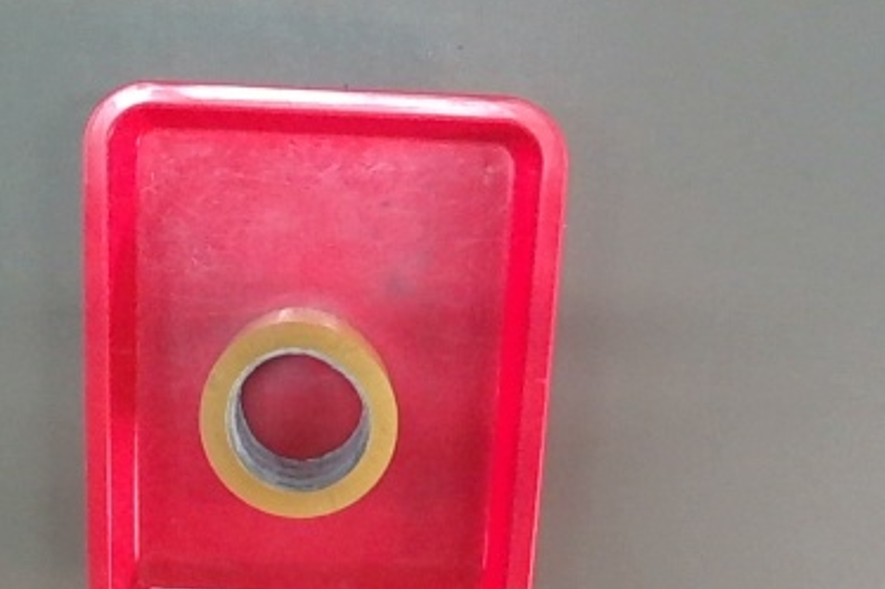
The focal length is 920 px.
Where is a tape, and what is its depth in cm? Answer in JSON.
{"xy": [280, 486], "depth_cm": 51.7}
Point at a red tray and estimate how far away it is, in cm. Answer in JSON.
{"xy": [370, 232], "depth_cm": 53.6}
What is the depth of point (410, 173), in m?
0.530
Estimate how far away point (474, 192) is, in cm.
53.3
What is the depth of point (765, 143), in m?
0.529
